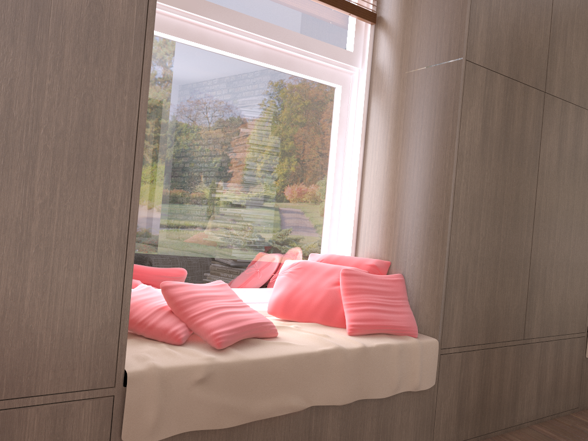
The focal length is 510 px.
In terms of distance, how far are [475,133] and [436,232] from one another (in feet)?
1.65

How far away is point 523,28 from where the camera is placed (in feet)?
8.40

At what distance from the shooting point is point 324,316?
2.30 meters

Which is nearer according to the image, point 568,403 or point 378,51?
point 378,51

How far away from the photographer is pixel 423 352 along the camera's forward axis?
222 cm

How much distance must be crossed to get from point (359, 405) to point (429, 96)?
1.44m

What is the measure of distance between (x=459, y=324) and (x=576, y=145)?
1364 mm

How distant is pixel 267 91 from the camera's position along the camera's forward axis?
256 centimetres

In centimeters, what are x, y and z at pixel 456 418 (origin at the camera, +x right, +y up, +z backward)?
(77, -94, -240)

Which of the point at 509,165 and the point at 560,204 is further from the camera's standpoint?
the point at 560,204

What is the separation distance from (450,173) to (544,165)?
0.77m

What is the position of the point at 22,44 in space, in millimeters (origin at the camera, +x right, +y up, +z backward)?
(-688, 446, -1291)

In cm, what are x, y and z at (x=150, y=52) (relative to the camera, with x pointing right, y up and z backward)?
(-42, 49, -148)

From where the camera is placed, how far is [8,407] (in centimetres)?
131

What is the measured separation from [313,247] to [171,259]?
2.66ft

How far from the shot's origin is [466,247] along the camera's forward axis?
238 centimetres

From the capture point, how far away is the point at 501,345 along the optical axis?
258 centimetres

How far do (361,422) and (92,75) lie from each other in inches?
63.0

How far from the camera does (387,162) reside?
8.64 feet

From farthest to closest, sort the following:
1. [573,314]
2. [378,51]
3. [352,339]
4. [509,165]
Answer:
1. [573,314]
2. [378,51]
3. [509,165]
4. [352,339]

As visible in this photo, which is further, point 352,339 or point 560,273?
point 560,273

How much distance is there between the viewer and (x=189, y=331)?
6.06 ft

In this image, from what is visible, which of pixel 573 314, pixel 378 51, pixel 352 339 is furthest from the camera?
pixel 573 314
